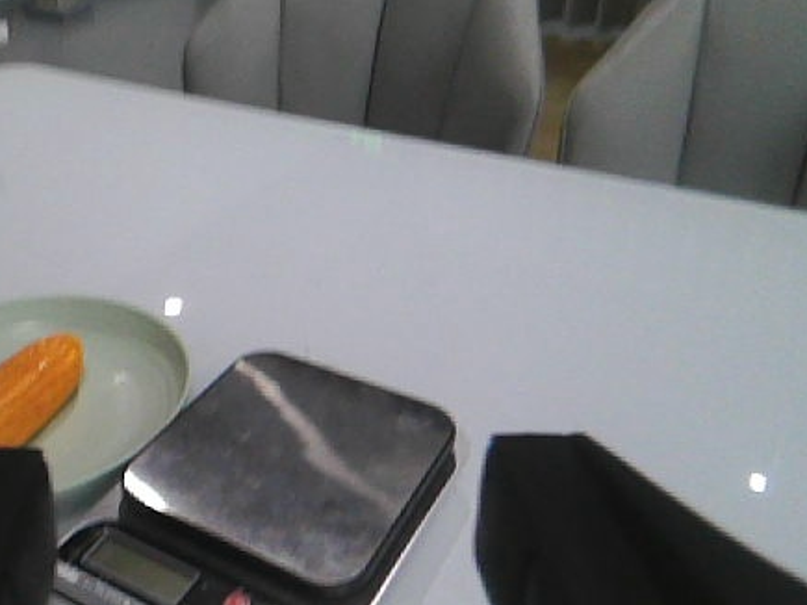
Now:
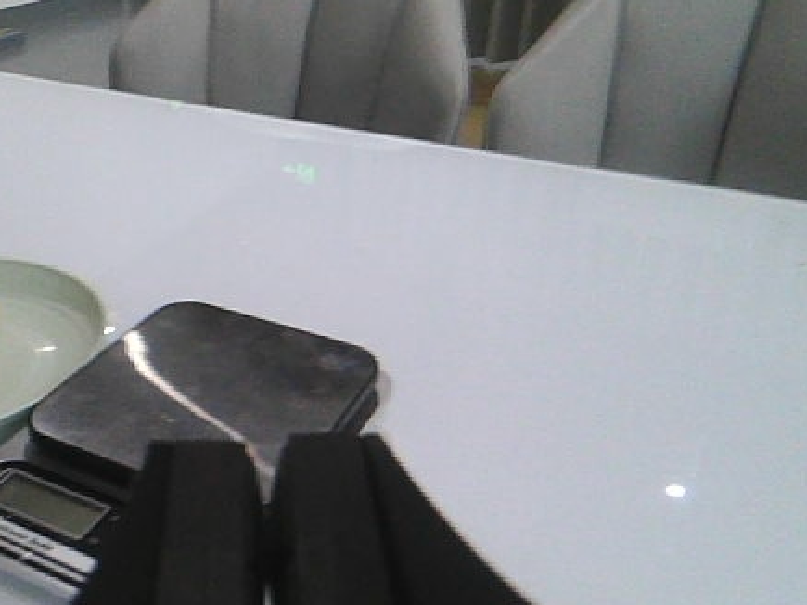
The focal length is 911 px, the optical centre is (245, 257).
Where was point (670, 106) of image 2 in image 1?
[755, 109]
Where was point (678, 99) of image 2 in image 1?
[763, 102]
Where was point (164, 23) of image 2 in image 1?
[235, 21]
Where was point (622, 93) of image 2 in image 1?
[704, 96]
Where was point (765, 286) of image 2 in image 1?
out of view
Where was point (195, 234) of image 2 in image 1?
[270, 263]
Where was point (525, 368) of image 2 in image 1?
[599, 420]
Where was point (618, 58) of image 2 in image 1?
[701, 59]
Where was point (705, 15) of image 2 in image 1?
[795, 16]
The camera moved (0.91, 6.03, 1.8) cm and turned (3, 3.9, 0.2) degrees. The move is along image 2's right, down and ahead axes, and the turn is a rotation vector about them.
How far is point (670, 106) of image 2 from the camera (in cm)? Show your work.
Same point in image 1: (755, 109)
Lens distortion: small
Corrected for the turn = (755, 109) rotated by (-3, -3.9, -0.2) degrees = (673, 160)
Disparity in y = 160 − 106 = 54 px
Pixels from centre = 160 − 257 = -97 px
Depth = (focal length × move down − pixels from centre × move ahead) ÷ disparity = (911 × 6.03 − (-97) × 1.8) ÷ 54 = (5493.33 − (-174.6)) ÷ 54 = 5667.93 ÷ 54 = 105.0 cm
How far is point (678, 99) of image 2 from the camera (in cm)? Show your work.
Same point in image 1: (763, 102)
Lens distortion: small
Corrected for the turn = (763, 102) rotated by (-3, -3.9, -0.2) degrees = (680, 154)
Disparity in y = 154 − 99 = 55 px
Pixels from centre = 154 − 257 = -103 px
Depth = (focal length × move down − pixels from centre × move ahead) ÷ disparity = (911 × 6.03 − (-103) × 1.8) ÷ 55 = (5493.33 − (-185.4)) ÷ 55 = 5678.73 ÷ 55 = 103.2 cm
